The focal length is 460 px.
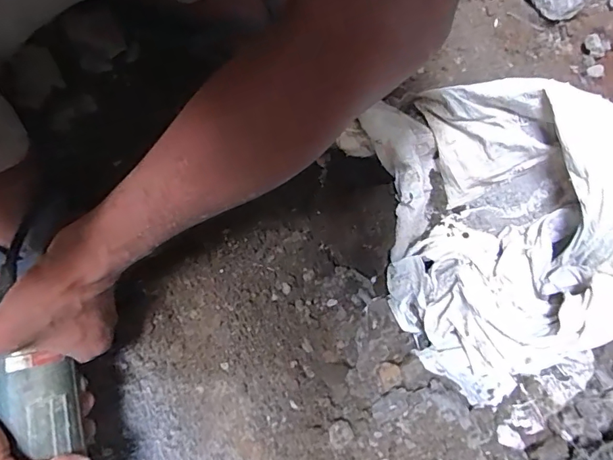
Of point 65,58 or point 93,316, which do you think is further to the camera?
point 65,58

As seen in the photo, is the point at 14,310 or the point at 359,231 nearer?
the point at 14,310

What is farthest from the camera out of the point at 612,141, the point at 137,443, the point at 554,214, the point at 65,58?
the point at 65,58

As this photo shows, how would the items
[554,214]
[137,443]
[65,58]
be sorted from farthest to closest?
1. [65,58]
2. [137,443]
3. [554,214]

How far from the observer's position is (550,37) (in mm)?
528

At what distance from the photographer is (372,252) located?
1.418 ft

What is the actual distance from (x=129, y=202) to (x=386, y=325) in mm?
248

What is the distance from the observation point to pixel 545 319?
355 millimetres

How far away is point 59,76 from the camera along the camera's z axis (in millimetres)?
551

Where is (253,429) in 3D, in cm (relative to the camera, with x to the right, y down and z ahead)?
(-5.0, 19.5, 46.5)

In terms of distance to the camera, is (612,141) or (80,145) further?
(80,145)

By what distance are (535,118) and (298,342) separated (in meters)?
0.288

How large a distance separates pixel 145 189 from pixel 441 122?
0.860 feet

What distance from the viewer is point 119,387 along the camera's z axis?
47.3 centimetres

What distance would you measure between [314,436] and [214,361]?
0.385ft

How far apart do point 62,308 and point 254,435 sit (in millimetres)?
225

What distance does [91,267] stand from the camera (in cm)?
32.3

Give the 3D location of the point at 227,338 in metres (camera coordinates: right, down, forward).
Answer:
(-0.073, 0.102, 0.449)

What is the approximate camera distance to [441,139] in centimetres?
40.8

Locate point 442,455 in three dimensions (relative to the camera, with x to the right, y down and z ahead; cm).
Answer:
(12.0, 19.6, 39.9)

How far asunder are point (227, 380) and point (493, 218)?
304 millimetres

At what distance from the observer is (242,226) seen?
459mm

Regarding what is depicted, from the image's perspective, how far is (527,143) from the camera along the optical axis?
37.9cm
